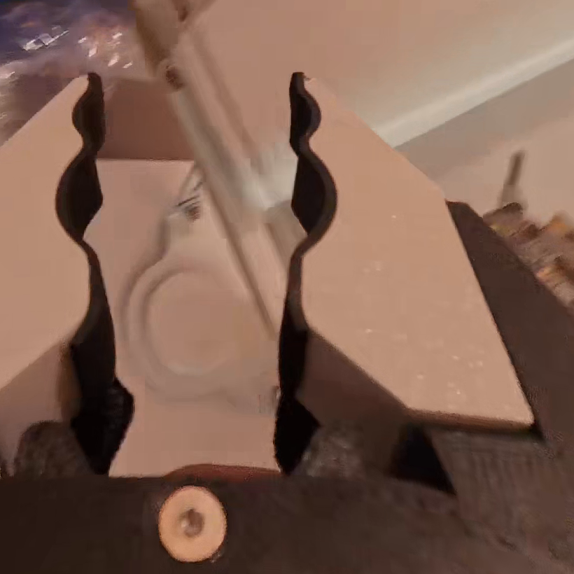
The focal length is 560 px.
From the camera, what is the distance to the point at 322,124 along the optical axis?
0.360 ft

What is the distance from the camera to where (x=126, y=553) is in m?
0.054

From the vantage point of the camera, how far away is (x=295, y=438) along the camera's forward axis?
0.379 m

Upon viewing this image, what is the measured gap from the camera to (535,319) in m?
0.083

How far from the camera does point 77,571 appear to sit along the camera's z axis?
5.2 cm

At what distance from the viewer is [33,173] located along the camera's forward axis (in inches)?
3.52

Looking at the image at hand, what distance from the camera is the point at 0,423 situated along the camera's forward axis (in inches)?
2.57
